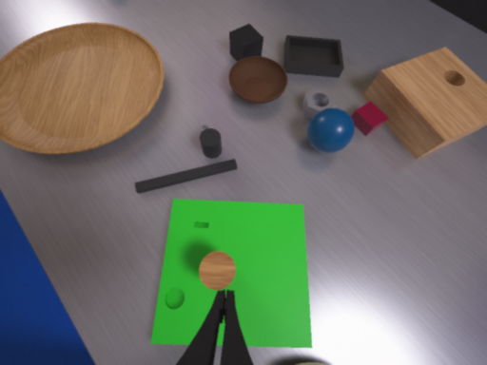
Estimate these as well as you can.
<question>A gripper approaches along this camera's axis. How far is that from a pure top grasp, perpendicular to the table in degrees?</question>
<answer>About 22 deg.</answer>
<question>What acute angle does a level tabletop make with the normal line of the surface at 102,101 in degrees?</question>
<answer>About 90 deg.</answer>
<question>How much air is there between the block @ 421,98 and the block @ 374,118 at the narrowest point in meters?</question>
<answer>About 0.011 meters.</answer>
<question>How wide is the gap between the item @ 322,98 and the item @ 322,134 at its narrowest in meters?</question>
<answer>About 0.008 meters.</answer>
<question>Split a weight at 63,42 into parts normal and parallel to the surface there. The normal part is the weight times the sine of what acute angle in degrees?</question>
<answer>About 69 deg.</answer>
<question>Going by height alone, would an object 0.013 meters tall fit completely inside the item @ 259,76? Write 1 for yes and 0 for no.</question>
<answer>1</answer>
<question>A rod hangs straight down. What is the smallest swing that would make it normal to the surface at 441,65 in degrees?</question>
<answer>About 0 deg.</answer>
